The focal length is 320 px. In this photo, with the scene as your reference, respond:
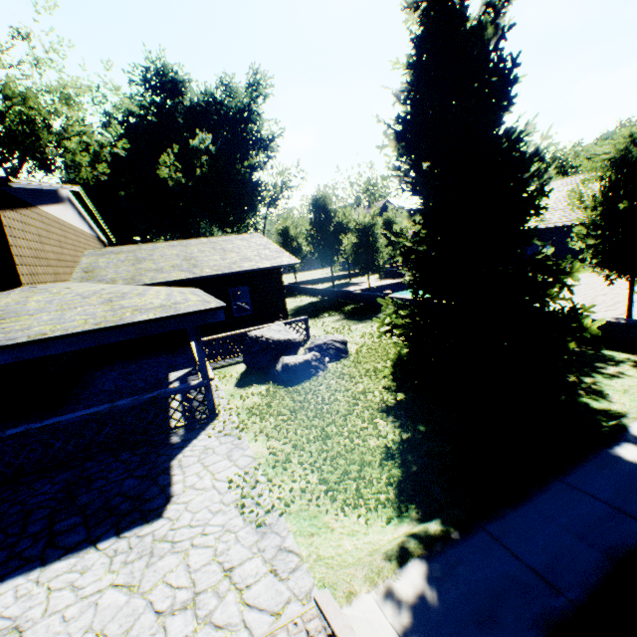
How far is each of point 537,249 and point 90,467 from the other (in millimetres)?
35864

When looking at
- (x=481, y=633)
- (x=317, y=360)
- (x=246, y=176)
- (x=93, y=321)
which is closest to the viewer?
(x=481, y=633)

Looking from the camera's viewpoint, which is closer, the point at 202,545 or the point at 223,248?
the point at 202,545

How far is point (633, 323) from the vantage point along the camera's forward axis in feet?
30.0

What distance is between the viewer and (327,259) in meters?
27.3

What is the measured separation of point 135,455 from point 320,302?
18.9m

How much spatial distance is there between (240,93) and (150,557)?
2758 inches

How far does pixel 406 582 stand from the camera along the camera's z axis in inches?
144

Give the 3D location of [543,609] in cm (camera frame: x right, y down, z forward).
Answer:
(228, 295, 322)

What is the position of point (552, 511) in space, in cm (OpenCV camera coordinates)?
(317, 261, 431)

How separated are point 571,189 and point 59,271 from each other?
19.7m

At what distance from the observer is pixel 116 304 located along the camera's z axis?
7.85 meters

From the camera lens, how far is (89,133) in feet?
98.0

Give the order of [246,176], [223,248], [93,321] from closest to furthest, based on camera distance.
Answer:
[93,321], [223,248], [246,176]

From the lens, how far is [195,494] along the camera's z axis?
5.66 m

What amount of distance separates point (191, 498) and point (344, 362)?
6642 millimetres

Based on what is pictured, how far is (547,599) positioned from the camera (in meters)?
3.30

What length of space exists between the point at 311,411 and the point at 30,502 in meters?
5.73

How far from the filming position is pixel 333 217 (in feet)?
87.5

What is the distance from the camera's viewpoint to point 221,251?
18859 mm

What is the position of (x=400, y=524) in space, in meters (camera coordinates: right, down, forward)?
(1.17, 2.92, 4.53)

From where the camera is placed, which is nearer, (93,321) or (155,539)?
(155,539)

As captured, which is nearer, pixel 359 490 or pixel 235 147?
pixel 359 490
